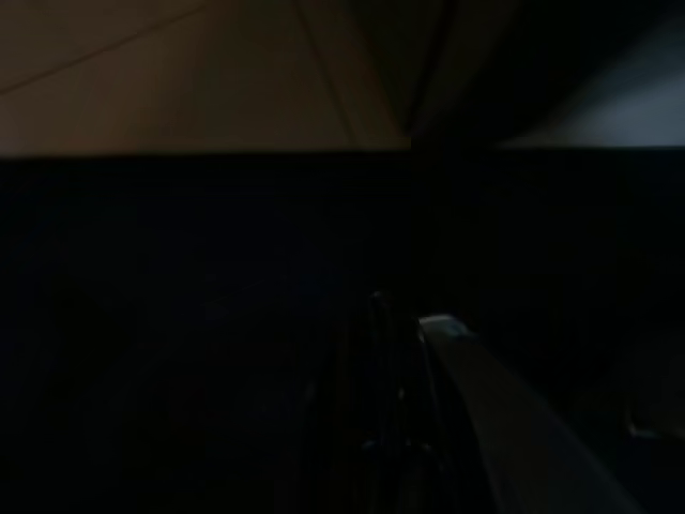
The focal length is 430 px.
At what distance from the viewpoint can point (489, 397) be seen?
8.1 cm

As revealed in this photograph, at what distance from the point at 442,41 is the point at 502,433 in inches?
13.90

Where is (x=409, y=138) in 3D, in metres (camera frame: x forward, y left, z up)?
(0.594, -0.087, 0.166)

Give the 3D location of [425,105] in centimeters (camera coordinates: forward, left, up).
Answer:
(46.0, -8.5, 16.5)

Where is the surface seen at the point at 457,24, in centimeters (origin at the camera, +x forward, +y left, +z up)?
(30.9, -8.0, 17.1)

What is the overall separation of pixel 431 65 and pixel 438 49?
28 mm

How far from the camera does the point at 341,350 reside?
0.086 m

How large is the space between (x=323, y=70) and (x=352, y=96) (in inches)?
2.38

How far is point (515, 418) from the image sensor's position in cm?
7.6

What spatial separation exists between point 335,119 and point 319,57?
0.100m

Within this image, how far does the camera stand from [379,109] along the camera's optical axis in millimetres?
618

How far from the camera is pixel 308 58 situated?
24.90 inches

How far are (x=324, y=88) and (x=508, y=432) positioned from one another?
24.57 inches

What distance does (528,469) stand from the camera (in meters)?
0.066

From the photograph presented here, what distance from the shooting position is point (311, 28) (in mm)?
636

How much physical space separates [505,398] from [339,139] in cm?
57.5

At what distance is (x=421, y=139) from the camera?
0.536 meters

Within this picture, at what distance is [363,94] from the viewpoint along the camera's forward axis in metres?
0.622
